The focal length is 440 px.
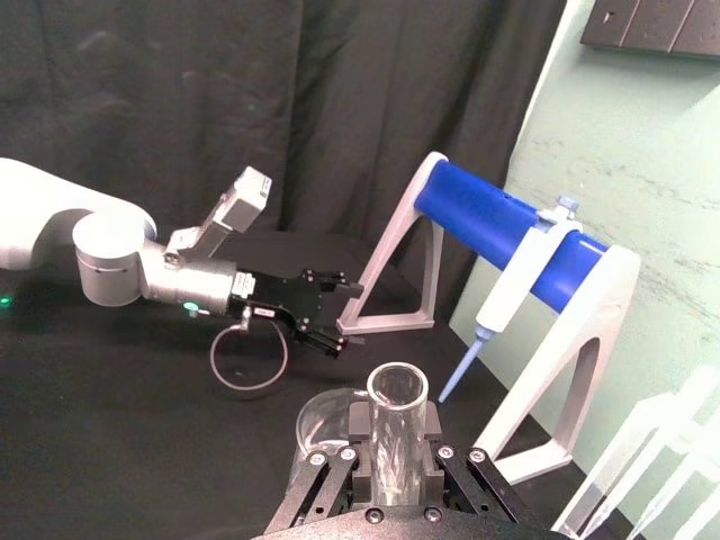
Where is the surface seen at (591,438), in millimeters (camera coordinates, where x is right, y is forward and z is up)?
(441, 835, -318)

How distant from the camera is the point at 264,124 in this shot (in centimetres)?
81.5

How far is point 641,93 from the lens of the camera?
737 mm

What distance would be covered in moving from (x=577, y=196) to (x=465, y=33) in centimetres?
38.0

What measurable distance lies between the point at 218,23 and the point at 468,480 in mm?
784

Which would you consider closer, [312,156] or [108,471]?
[108,471]

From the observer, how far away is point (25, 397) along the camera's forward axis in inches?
17.05

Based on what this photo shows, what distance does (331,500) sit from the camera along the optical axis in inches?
5.44

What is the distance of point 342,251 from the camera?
0.91m

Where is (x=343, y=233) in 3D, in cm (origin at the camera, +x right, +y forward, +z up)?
(-3.5, 100.2, 8.5)

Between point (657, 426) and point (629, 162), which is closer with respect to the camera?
point (657, 426)

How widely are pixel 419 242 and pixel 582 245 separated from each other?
2.217 feet

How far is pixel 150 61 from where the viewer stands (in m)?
0.71

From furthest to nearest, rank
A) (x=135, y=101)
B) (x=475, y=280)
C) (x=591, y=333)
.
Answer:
(x=475, y=280)
(x=135, y=101)
(x=591, y=333)

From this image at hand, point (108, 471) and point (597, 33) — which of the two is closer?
point (108, 471)

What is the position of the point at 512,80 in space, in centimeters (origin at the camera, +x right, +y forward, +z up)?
(31.1, 89.3, 38.7)

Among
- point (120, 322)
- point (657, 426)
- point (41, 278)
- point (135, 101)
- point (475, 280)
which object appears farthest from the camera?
point (475, 280)

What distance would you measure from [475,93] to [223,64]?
493mm

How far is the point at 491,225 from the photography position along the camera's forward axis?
477mm

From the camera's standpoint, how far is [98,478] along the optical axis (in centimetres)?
38.1

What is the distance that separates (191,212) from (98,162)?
177mm

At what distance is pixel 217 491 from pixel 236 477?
0.02 m

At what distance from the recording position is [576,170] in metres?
0.85
